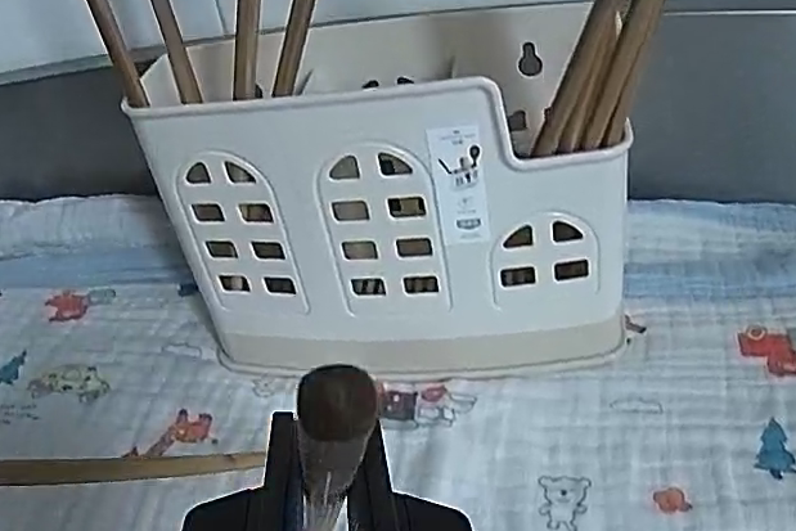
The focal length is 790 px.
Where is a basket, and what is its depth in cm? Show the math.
Position in the image: (369, 216)
Edge pixels: (173, 227), (627, 173)
Size in the image = sqrt((627 - 173)^2 + (227 - 173)^2) = 457 px
True size ≈ 18.6 cm
Distance from the camera = focal length * true size / size in the image = 790 * 18.6 / 457 = 32.2 cm
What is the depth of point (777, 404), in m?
0.282
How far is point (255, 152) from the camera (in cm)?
29.6
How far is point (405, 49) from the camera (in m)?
0.323
